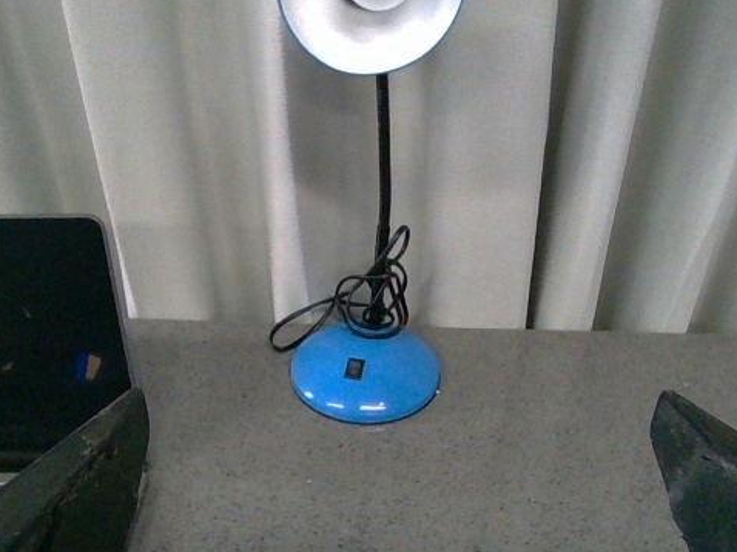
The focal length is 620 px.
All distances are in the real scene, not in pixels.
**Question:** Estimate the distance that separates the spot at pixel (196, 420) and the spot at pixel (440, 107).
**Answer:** ~343 millimeters

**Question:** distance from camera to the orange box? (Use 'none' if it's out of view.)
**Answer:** none

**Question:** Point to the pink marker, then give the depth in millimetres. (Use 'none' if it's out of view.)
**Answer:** none

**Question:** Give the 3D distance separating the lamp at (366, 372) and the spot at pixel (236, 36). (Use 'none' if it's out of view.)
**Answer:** ~318 millimeters

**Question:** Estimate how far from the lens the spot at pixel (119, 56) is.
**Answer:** ~505 millimeters

